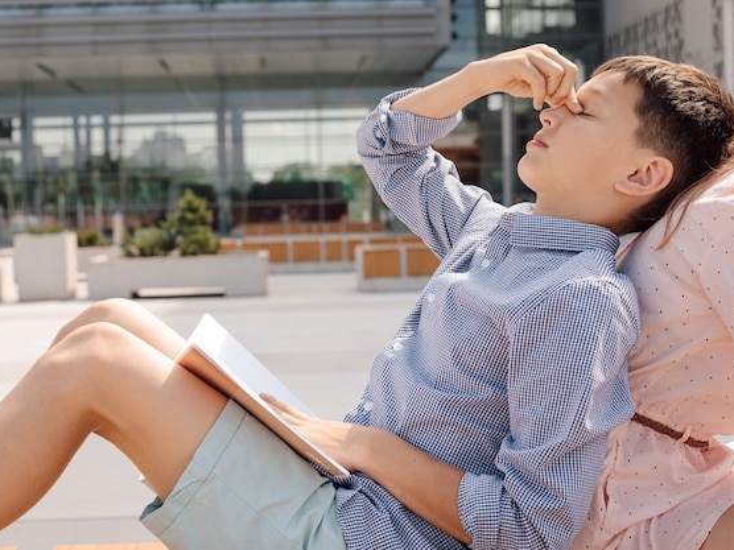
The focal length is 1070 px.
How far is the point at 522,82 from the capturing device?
2.49 meters

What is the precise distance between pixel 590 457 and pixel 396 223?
1129 inches

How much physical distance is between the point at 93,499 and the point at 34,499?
2.32m

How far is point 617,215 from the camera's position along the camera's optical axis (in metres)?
2.39

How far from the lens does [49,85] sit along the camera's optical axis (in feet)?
106

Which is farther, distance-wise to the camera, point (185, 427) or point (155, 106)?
point (155, 106)

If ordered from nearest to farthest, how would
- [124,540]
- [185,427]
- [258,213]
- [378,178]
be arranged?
[185,427] → [378,178] → [124,540] → [258,213]

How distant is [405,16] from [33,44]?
966 centimetres

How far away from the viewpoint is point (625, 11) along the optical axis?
29.8 metres

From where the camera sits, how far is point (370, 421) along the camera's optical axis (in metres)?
2.49

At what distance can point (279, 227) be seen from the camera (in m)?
31.0

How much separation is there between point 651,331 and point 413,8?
26.1 metres

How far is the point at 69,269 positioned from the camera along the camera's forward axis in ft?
56.0

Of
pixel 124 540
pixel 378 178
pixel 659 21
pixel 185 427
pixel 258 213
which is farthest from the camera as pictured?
pixel 258 213

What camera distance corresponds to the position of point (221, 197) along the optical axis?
3249 centimetres

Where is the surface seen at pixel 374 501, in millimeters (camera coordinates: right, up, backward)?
(15, -464, -2178)

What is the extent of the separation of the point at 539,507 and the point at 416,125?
123 centimetres

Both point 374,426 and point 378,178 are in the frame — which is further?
point 378,178

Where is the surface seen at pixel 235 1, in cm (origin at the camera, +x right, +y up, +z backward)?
(-346, 719, -2804)

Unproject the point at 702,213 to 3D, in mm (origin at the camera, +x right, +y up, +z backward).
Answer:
(673, 124, -2136)

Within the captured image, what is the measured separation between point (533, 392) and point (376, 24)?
86.2ft

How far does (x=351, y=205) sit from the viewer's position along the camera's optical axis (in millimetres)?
32186

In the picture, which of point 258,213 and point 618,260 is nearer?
point 618,260
